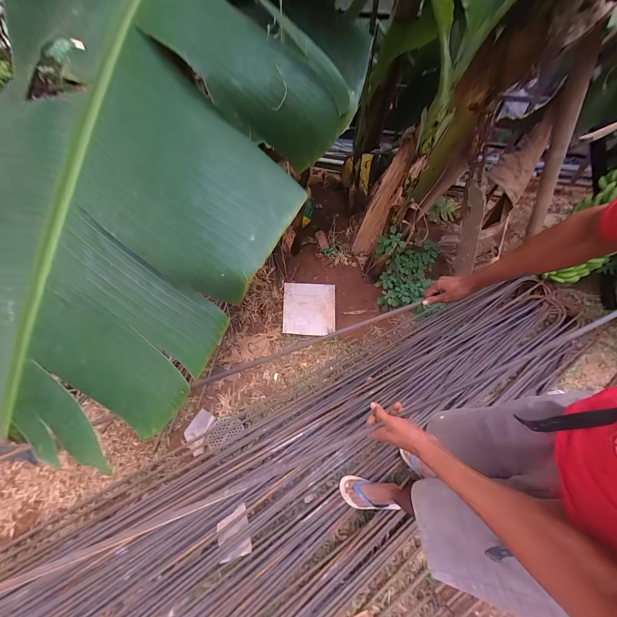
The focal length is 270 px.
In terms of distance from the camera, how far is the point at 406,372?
141.9 cm

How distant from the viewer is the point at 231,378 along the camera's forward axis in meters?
1.46

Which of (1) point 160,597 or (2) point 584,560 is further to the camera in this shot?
(1) point 160,597

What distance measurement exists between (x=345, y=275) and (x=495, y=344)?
0.96m

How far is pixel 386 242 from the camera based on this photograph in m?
1.36

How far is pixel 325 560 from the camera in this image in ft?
3.40

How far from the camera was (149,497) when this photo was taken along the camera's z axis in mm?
1093

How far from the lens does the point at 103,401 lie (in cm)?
33.2

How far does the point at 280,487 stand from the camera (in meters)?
1.15

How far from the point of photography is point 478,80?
1.03 m

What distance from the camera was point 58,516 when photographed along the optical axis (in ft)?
3.48

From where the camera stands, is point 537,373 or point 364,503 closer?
point 364,503

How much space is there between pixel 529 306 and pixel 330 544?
5.710 ft

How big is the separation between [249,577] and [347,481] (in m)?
0.48

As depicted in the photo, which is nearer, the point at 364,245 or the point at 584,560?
the point at 584,560

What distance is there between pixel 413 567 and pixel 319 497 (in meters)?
0.42

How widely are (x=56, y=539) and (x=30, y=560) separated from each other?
85mm

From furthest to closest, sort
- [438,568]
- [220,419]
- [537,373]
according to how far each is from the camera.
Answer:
1. [537,373]
2. [220,419]
3. [438,568]

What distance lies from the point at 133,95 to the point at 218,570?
54.28 inches

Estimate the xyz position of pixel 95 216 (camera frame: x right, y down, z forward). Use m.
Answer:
(-0.221, -0.095, 0.281)

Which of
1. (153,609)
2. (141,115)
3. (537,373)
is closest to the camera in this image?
(141,115)

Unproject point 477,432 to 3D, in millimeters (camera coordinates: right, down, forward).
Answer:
(421, 308, 671)

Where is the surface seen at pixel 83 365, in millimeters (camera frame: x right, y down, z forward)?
(-262, 67, 315)
